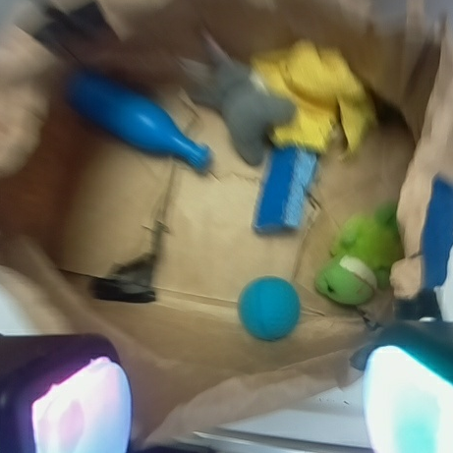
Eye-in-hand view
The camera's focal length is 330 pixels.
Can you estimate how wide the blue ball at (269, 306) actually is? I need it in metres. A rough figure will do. ~0.04 m.
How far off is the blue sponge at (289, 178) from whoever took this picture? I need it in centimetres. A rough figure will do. ~21 cm.
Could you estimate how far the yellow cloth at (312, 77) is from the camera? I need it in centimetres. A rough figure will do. ~19 cm.
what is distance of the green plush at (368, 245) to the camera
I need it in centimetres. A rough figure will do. ~21 cm.
